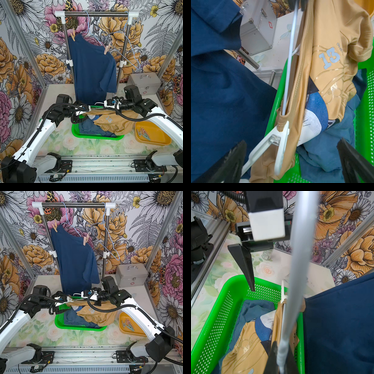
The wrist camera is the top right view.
The approach-axis offset between the TCP and the white clothespin at [277, 142] is 0.9 inches.
I need to move sideways to line up with the white clothespin at [277, 142], and the move is 0.8 inches left.
